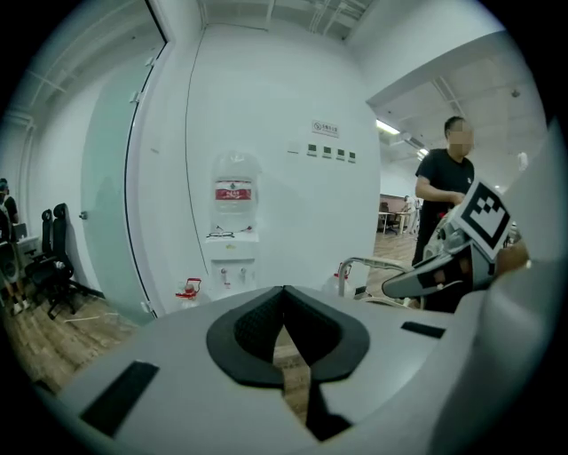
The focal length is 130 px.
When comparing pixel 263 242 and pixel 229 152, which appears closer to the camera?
pixel 229 152

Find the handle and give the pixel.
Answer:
(375, 263)

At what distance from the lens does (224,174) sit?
609 millimetres

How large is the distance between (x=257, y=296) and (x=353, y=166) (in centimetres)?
126.4

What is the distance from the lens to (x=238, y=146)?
79.8 centimetres

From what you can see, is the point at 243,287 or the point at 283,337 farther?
the point at 283,337

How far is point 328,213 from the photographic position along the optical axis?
3.429ft

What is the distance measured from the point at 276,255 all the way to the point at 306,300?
938 mm

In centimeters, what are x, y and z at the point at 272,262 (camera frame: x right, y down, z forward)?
(-8.5, 28.6, 100.5)

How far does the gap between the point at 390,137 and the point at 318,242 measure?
4.370 m

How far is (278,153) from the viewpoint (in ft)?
2.870

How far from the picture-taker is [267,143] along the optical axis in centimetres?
84.3

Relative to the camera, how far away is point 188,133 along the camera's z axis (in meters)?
0.689

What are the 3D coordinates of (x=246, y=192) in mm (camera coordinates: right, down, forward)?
(-196, -173, 673)

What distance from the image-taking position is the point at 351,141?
0.989 meters

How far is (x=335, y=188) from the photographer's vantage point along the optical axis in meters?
1.023

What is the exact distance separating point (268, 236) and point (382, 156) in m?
4.759

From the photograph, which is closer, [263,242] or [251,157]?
[251,157]
